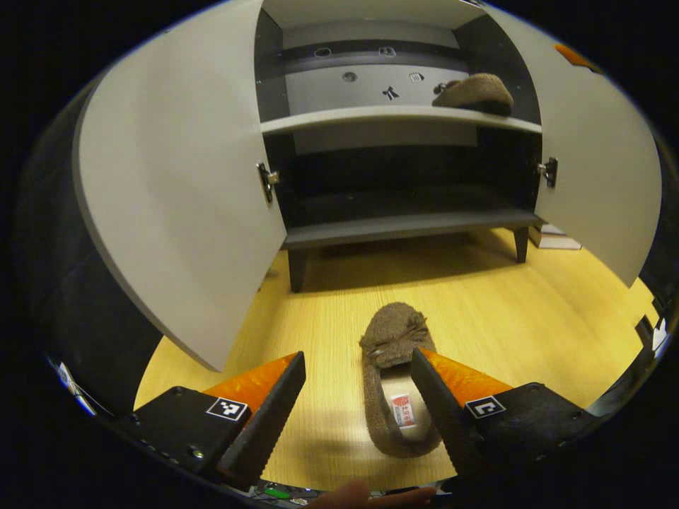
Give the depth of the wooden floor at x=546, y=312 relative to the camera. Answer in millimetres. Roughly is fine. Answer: 220
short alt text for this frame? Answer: Gripper over a brown slipper by an open cabinet
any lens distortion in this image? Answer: Yes, strong fisheye with dark corners
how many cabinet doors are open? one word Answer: Two
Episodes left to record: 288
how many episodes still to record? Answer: 288 episodes
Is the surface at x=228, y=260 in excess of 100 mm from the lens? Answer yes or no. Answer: yes
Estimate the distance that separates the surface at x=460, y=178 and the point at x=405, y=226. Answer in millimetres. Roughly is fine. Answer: 325
